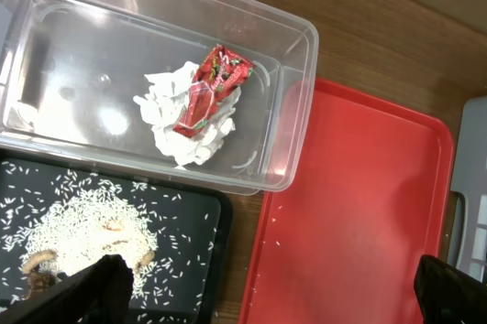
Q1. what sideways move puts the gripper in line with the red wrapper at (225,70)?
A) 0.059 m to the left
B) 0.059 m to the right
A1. A

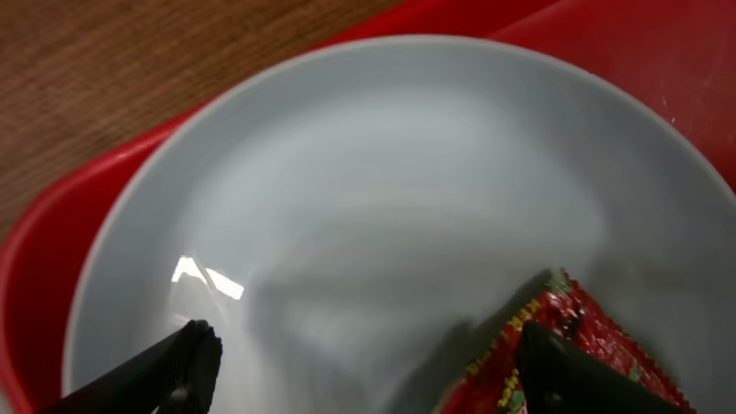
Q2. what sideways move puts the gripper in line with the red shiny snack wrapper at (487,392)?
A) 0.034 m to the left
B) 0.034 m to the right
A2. B

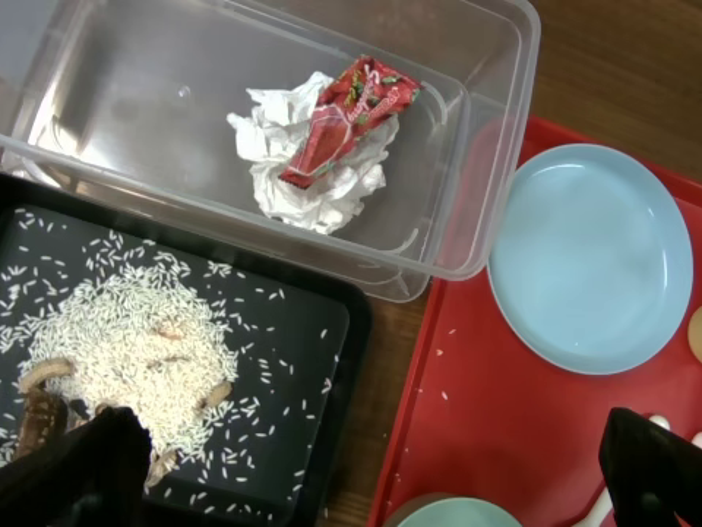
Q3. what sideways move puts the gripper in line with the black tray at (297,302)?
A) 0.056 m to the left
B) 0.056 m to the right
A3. A

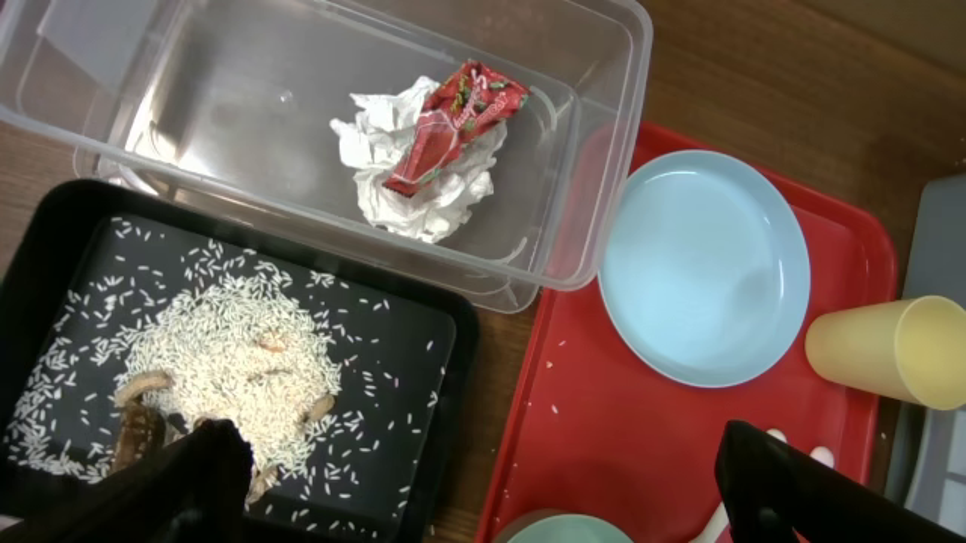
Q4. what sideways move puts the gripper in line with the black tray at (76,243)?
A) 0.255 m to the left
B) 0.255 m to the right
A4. A

